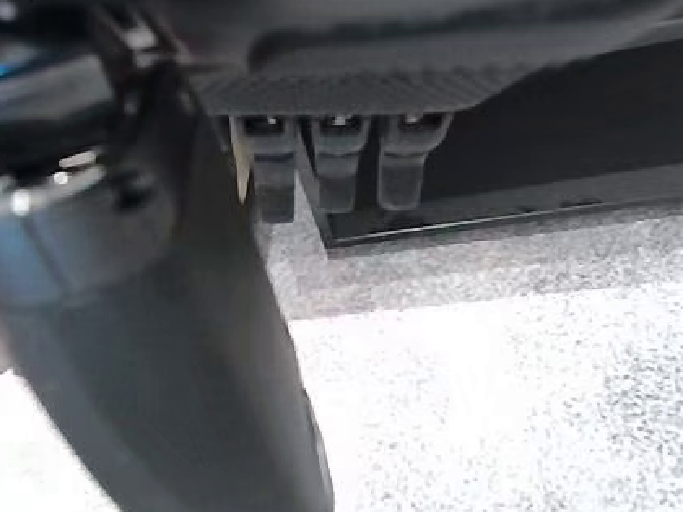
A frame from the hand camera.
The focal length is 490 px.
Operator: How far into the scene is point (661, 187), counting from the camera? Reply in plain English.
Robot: 18.3 in or so.
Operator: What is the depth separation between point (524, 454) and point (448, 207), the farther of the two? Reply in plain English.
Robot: by 3.1 in
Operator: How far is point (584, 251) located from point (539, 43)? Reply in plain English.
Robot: Around 18.9 in.
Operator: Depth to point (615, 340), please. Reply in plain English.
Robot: The camera is 17.2 in from point (615, 340).
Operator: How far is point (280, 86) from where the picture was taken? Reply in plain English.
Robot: 2.7 in, roughly.
